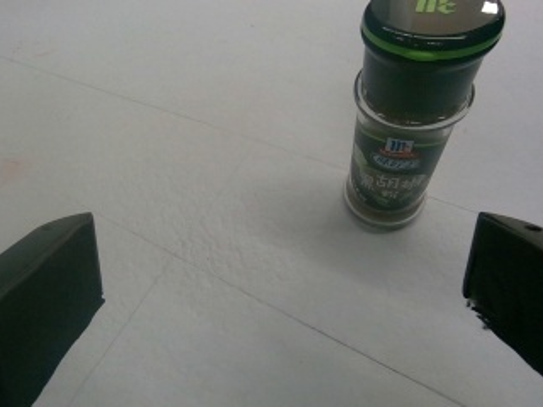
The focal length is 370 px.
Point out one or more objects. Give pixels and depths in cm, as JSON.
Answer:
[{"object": "spice jar", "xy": [409, 119], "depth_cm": 13.7}]

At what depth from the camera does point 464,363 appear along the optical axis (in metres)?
0.16

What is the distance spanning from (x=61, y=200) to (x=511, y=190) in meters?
0.27

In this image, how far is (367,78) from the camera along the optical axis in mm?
136

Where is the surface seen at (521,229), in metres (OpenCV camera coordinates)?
(0.053, 0.006, 0.081)

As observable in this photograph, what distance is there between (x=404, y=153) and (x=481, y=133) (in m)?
0.11

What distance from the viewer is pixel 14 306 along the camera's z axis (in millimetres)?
57

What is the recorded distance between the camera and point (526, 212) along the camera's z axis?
197mm

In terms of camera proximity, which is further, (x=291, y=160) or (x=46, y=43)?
(x=46, y=43)

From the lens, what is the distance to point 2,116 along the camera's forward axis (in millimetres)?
287

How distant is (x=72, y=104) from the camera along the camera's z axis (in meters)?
0.28

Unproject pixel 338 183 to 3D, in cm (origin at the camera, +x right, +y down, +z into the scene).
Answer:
(3.8, -1.1, 21.7)

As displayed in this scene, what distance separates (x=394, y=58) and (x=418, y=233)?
0.349 ft

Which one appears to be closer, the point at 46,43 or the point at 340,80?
the point at 340,80

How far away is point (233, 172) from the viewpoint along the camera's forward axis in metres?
0.23

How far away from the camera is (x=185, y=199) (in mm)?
222

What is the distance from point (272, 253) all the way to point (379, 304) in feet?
0.19

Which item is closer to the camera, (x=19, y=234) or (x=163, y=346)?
(x=163, y=346)
